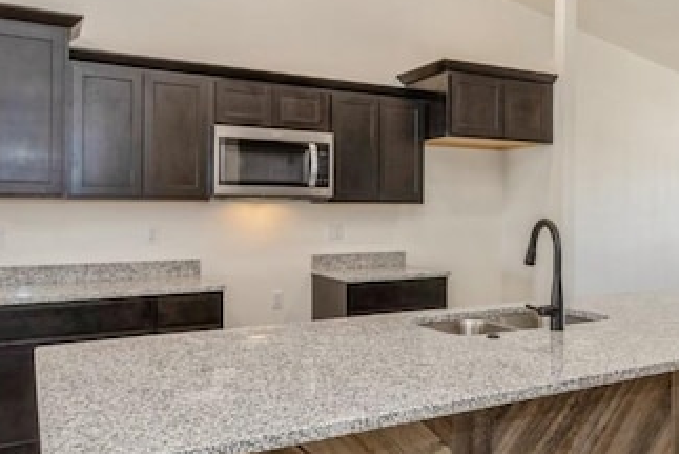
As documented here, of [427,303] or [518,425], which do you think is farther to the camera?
[427,303]

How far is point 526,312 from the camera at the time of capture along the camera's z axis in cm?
278

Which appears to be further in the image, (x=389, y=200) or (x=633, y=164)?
(x=633, y=164)

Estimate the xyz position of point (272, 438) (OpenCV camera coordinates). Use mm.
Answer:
(-129, 429, 1430)

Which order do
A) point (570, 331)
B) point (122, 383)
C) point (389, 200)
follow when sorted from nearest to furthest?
1. point (122, 383)
2. point (570, 331)
3. point (389, 200)

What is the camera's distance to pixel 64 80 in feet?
12.5

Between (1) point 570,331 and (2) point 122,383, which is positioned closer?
(2) point 122,383

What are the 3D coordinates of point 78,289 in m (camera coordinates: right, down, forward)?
(-1.39, 0.34, 3.97)

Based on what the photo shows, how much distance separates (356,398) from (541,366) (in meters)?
0.60

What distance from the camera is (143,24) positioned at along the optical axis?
174 inches

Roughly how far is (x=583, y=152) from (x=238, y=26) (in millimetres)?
3160

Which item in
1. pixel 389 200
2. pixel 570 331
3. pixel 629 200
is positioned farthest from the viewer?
pixel 629 200

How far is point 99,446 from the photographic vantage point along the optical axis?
1.39 metres

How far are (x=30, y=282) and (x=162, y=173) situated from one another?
0.94 metres

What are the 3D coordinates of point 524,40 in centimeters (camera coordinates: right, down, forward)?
(158, -158, 559)

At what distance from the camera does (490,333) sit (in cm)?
266

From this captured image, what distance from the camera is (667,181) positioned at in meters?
6.37

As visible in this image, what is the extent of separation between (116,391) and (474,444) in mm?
946

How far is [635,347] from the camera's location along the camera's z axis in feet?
6.91

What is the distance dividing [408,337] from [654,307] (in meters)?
1.27

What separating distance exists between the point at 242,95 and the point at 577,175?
311 centimetres

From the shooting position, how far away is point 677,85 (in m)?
6.40

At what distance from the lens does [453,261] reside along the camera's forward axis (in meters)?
5.36
